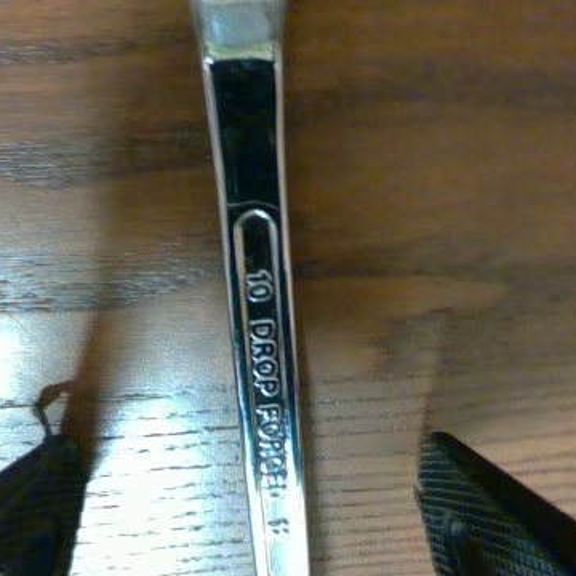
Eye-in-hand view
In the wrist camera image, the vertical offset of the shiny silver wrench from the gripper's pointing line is 36mm up.
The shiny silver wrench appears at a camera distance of 81mm.
